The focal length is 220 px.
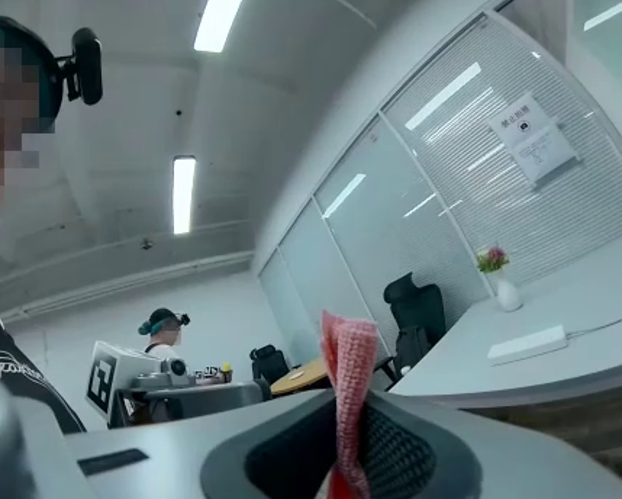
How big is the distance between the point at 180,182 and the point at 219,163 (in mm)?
1043

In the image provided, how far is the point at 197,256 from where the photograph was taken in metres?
4.049

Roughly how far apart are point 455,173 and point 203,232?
4097mm

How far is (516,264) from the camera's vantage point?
0.992 meters

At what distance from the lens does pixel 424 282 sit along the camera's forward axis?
1.569 m

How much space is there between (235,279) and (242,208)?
1.372 meters

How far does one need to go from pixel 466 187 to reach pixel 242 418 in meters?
1.653

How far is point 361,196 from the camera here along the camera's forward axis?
1.999 m

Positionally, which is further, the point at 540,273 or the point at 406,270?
the point at 406,270

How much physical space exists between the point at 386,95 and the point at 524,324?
1935 millimetres

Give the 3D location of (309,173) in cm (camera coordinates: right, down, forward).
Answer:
(-2.9, -89.7, 257.2)

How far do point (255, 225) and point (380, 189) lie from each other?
2673 millimetres

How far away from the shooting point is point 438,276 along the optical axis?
1.466m

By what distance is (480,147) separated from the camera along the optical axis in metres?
1.122

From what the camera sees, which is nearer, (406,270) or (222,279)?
(406,270)

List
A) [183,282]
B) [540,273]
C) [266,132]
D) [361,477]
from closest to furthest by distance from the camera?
[361,477] < [540,273] < [266,132] < [183,282]

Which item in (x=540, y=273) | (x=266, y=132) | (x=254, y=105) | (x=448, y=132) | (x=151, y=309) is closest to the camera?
(x=540, y=273)

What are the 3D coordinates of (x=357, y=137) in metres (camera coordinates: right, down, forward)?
(0.401, -1.057, 1.933)

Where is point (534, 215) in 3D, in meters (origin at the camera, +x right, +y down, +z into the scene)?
(1.288, -0.259, 0.897)

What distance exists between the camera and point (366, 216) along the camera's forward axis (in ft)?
6.533

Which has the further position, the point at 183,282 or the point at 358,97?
the point at 183,282

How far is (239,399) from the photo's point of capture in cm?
14.3

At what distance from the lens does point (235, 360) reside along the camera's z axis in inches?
137.23
